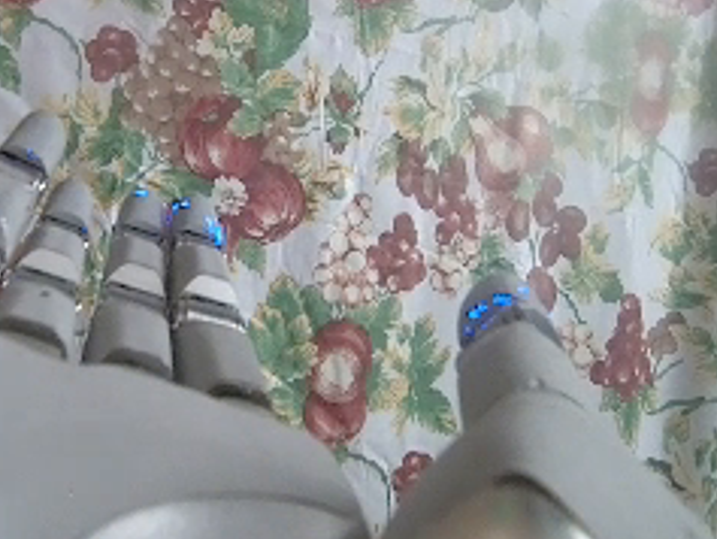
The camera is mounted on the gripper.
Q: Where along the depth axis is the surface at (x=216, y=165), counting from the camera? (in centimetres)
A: The camera is 53.3 cm from the surface at (x=216, y=165).
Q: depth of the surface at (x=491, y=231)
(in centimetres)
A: Roughly 63.7 cm.
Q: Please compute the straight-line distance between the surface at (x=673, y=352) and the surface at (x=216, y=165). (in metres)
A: Around 0.476 m.
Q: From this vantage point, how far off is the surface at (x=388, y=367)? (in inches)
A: Estimated at 23.5 in.
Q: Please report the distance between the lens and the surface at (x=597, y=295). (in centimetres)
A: The surface at (x=597, y=295) sits about 68.5 cm away.
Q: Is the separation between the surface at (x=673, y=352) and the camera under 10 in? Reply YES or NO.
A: NO
